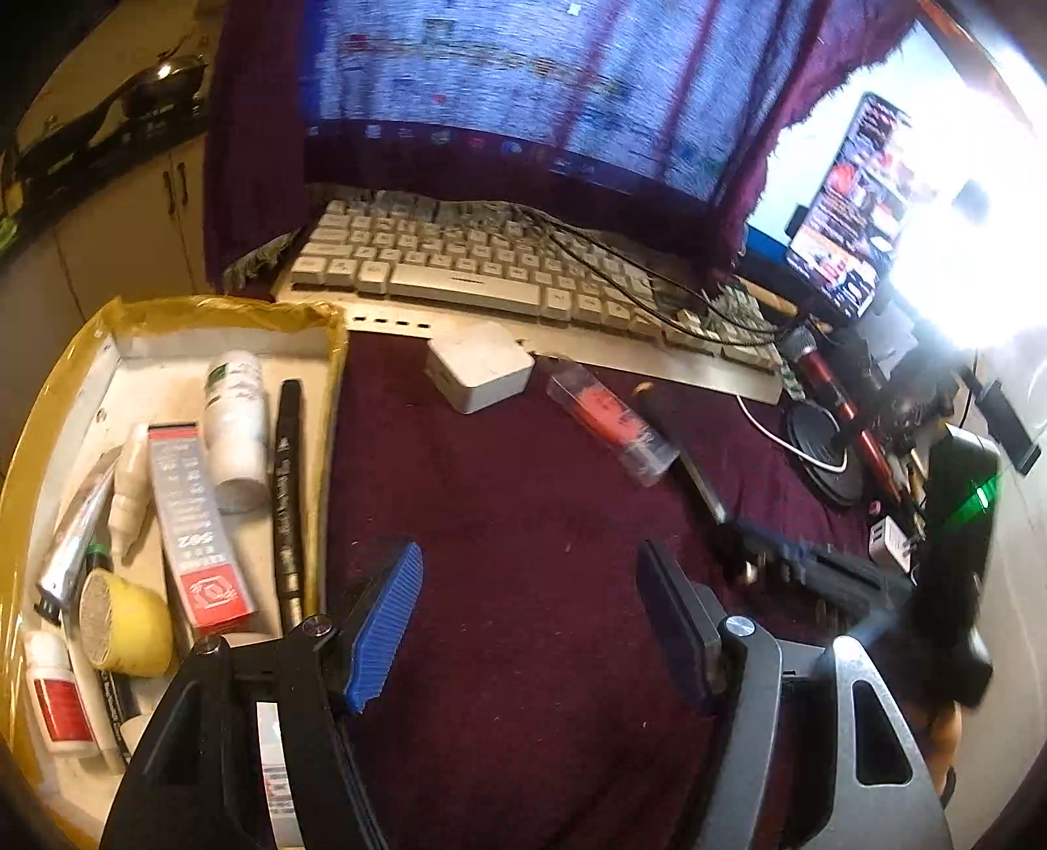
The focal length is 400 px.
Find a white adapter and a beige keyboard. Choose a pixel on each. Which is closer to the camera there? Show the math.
White adapter: at (478, 367), depth ≈ 21.4 cm
Beige keyboard: at (409, 267), depth ≈ 24.9 cm
Comparison: 21.4 < 24.9
Closer: white adapter
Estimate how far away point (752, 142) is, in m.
0.198
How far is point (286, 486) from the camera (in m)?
0.151
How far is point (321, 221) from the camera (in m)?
0.248
